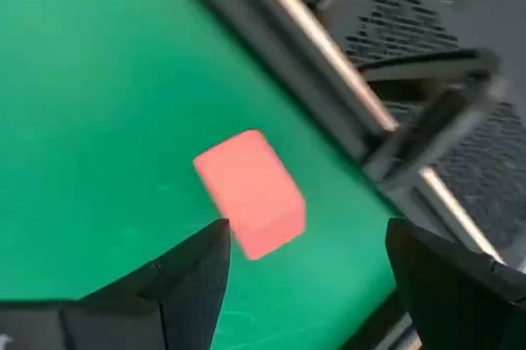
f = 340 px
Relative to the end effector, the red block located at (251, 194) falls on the left.
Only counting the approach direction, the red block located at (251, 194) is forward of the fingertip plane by 1 inch.
